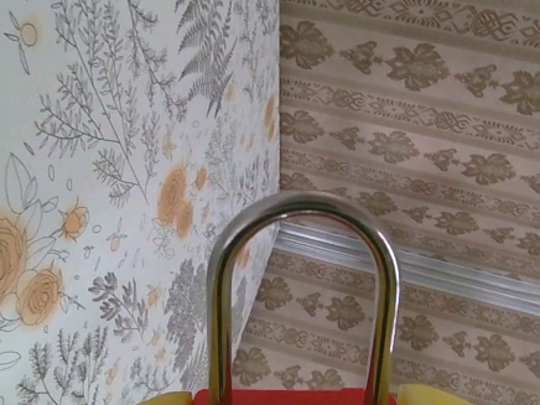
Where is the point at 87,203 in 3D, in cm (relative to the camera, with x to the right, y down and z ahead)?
(-9.2, 0.1, 24.7)

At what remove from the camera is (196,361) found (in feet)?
1.74

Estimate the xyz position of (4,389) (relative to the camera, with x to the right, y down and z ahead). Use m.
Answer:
(-0.119, 0.084, 0.214)

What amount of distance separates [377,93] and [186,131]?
339mm

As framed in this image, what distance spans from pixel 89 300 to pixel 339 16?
0.42m

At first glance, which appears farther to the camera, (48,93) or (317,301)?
(317,301)

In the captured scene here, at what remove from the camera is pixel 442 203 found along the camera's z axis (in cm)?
74.9

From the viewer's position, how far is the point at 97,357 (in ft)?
0.97

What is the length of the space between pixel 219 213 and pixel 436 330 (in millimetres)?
544

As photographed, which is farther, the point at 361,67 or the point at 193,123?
the point at 361,67

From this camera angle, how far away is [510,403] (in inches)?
30.25

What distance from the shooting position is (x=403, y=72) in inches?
22.75

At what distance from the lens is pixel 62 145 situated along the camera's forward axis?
21.8 centimetres

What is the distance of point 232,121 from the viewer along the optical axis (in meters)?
0.46

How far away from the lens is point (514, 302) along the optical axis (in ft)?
2.81

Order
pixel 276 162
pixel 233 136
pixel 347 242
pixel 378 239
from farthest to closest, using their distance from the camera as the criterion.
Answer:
pixel 347 242, pixel 276 162, pixel 233 136, pixel 378 239

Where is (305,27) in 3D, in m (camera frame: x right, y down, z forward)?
(0.041, -0.200, 0.569)

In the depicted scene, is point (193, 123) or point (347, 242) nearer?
point (193, 123)

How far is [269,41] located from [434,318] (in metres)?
0.59

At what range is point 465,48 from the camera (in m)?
0.53

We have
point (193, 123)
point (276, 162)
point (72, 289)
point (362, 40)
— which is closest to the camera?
point (72, 289)

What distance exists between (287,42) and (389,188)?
29.0 cm

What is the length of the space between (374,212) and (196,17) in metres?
0.57
